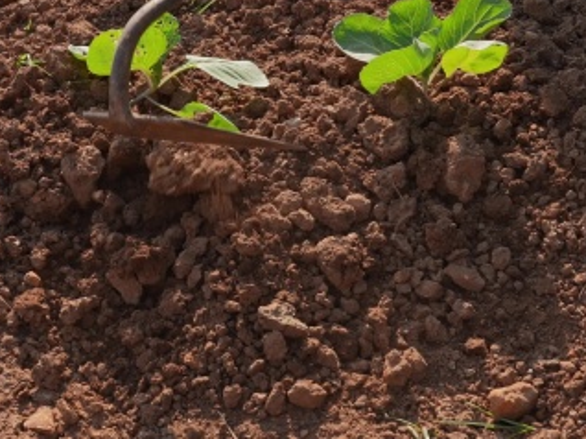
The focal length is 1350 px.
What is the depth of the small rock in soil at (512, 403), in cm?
200.8
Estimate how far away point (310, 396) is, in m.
2.043
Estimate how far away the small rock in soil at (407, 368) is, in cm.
205.9
